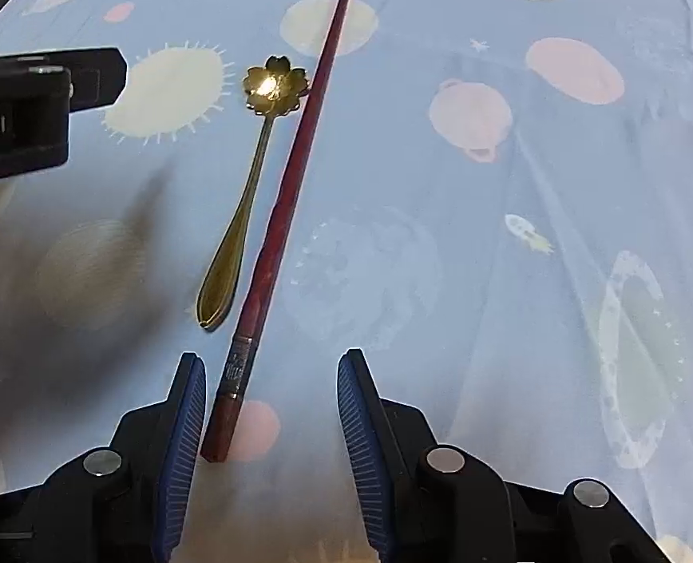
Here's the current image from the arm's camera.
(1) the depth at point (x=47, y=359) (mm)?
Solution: 154 mm from the camera.
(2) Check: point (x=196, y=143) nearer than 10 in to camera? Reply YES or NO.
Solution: YES
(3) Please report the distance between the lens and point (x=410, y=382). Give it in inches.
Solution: I'd estimate 5.8 in.
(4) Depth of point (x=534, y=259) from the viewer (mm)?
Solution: The camera is 160 mm from point (x=534, y=259).
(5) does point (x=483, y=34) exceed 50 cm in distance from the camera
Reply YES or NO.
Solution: NO
